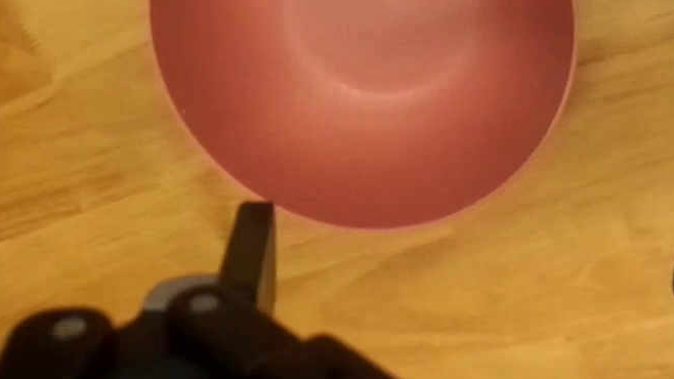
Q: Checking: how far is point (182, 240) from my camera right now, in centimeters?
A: approximately 46.0 centimetres
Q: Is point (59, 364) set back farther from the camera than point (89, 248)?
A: no
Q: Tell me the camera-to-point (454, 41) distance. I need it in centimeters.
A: approximately 35.5 centimetres
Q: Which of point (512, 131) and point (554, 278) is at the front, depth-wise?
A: point (512, 131)
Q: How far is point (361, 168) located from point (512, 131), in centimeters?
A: approximately 7.5 centimetres
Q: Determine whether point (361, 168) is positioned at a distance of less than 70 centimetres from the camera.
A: yes
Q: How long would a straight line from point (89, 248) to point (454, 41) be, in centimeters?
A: approximately 27.1 centimetres
